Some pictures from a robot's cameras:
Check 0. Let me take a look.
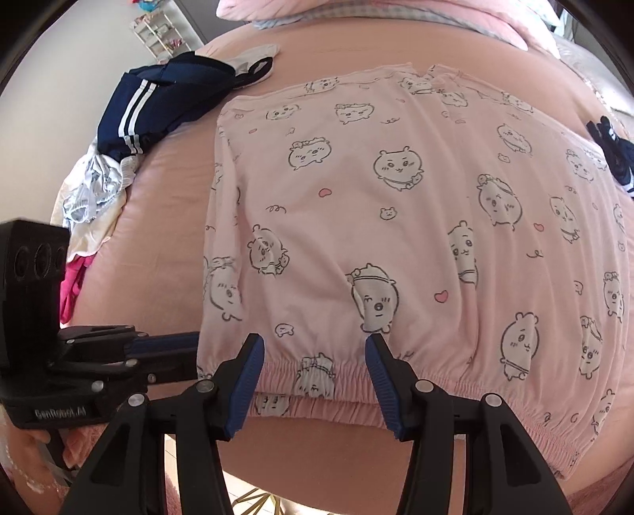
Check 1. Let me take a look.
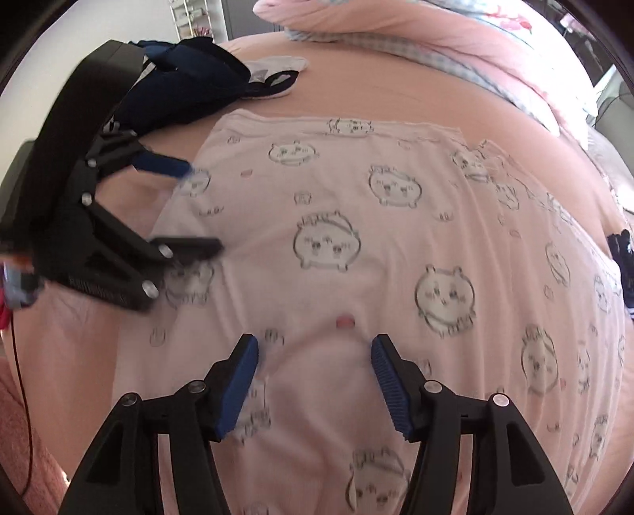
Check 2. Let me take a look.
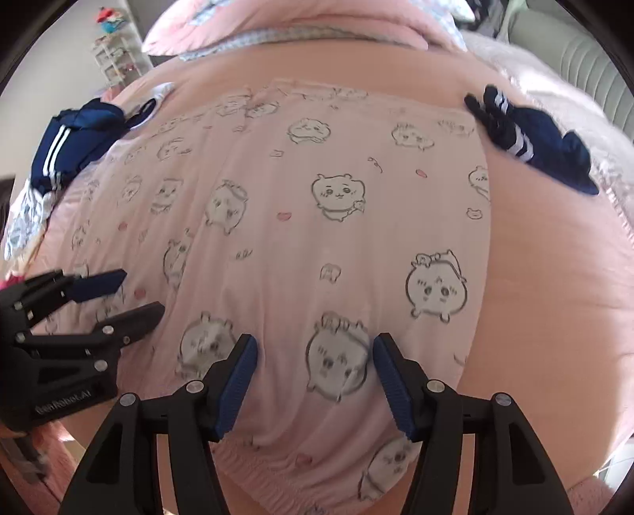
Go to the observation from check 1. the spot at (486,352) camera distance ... 4.0 inches
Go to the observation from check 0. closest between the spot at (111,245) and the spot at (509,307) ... the spot at (509,307)
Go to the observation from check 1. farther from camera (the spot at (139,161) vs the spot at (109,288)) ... the spot at (139,161)
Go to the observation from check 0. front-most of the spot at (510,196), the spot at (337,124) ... the spot at (510,196)
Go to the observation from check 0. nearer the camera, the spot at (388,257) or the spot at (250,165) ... the spot at (388,257)
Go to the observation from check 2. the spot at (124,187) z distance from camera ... 7.9 inches
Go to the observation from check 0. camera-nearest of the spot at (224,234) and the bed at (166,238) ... the spot at (224,234)
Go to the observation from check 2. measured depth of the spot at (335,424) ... 4.0 inches
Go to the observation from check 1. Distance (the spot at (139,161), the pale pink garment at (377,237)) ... 7.3 inches
